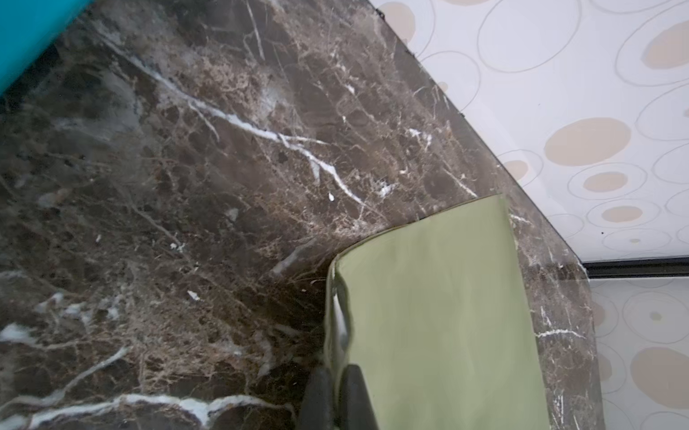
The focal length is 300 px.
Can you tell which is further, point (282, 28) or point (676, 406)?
point (676, 406)

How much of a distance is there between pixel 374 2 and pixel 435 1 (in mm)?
71

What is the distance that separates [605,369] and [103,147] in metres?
0.960

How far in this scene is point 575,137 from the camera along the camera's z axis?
0.480 m

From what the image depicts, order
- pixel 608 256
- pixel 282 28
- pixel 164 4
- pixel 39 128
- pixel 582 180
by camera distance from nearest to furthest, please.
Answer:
pixel 39 128
pixel 164 4
pixel 282 28
pixel 582 180
pixel 608 256

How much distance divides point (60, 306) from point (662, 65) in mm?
588

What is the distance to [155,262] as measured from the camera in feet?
0.512

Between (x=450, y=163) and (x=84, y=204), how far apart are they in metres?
0.359

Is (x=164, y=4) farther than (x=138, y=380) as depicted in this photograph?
Yes

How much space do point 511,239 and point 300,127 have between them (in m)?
0.377

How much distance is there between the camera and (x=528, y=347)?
0.423m

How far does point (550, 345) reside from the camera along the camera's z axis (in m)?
0.496

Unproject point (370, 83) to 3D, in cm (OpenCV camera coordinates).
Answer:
(2.6, -12.4, 30.5)

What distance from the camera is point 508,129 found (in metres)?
0.492

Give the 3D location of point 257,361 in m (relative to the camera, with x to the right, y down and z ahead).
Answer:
(-0.053, 0.084, 0.183)

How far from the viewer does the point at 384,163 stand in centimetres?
29.8

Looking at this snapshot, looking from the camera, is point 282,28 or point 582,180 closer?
point 282,28

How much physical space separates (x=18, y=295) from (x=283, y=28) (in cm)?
22.8

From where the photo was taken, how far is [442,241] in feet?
1.090

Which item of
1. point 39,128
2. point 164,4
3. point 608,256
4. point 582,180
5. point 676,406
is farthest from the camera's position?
point 608,256

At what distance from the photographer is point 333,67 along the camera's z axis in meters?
0.272

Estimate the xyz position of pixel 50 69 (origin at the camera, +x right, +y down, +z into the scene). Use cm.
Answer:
(-14.3, -6.6, 14.0)

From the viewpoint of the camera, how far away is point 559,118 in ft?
1.500
